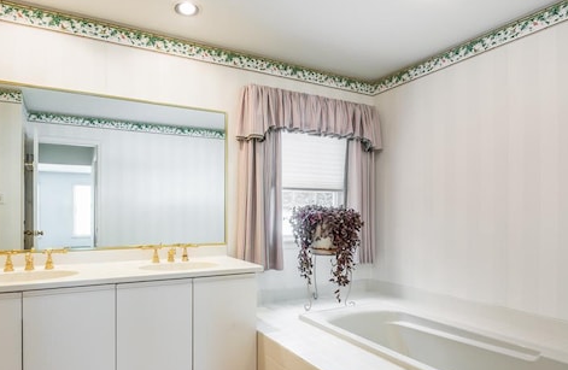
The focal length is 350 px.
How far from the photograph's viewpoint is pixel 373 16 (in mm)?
2400

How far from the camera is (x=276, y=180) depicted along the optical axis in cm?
280

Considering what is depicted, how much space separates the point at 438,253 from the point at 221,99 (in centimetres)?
209

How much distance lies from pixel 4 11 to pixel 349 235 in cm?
263

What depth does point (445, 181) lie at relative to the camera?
287 cm

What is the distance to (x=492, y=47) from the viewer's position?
2643 millimetres

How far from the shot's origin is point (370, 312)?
8.65 ft

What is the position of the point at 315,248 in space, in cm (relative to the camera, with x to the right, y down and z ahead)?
(23, 49, 266)

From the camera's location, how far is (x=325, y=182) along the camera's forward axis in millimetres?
3208

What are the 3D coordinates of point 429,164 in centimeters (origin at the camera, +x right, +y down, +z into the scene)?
(116, -15, 299)

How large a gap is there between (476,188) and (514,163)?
0.28 meters

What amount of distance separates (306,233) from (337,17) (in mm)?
1472

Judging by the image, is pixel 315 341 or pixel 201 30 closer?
pixel 315 341

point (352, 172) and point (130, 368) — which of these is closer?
point (130, 368)

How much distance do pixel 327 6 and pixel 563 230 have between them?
1.93 m

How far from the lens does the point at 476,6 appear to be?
2.35 metres

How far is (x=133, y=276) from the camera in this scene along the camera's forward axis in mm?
1763

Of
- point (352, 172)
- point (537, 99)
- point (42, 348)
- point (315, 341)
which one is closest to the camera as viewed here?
point (42, 348)

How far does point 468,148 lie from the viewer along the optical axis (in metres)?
2.74

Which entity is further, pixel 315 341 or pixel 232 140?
pixel 232 140

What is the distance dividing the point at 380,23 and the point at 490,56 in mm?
815

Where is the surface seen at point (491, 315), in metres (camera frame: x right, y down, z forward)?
(1.41, 0.90, 2.51)

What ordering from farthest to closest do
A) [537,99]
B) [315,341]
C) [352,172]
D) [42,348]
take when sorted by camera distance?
[352,172] > [537,99] > [315,341] > [42,348]
